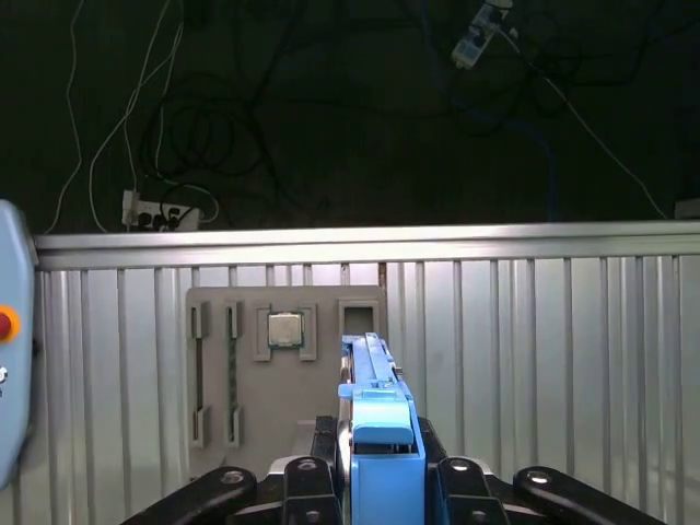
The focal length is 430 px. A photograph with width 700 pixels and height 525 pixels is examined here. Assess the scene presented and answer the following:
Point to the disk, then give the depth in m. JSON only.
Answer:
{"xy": [377, 420], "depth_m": 0.127}

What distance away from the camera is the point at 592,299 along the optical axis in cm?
46.4

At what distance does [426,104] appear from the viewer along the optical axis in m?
1.290

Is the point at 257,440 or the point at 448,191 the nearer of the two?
the point at 257,440

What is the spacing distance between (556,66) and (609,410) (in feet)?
3.868

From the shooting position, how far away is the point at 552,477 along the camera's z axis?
0.106 m

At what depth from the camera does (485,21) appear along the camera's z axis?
1.281 meters

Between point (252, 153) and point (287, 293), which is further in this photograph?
point (252, 153)

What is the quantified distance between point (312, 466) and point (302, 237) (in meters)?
0.361

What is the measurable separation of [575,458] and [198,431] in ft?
1.315

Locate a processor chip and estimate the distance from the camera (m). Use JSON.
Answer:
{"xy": [284, 329], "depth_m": 0.441}

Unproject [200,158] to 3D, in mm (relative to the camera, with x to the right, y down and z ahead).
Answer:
(-447, -330, 1290)

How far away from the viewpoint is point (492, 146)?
1297 mm

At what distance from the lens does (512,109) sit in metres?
1.296

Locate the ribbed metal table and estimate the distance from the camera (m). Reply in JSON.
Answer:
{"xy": [525, 350], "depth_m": 0.464}

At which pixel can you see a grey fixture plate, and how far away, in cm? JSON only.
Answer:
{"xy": [287, 362], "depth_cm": 45.2}

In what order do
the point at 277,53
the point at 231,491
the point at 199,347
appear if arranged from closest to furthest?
the point at 231,491 < the point at 199,347 < the point at 277,53

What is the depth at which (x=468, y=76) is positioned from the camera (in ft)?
4.232

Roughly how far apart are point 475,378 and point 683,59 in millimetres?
1429

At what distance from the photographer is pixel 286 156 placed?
1288mm

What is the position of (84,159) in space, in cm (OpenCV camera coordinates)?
(-80.4, -33.1, 129.8)
